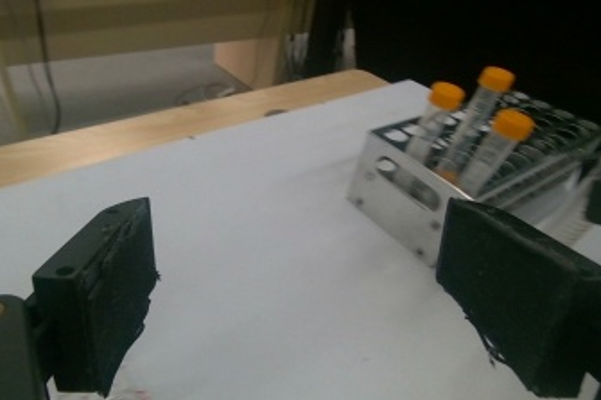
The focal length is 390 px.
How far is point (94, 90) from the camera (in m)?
1.92
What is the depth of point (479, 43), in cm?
105.4
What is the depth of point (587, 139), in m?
0.36
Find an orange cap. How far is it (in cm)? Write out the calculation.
Position in the image: (513, 122)
Edge pixels: (495, 116), (529, 132)
Apparent size = √((529 − 495)² + (132 − 116)²) = 38 px
Physical size ≈ 2.2 cm
Distance from the camera = focal length × physical size ÷ apparent size = 390 × 2.2 ÷ 38 = 22.6 cm
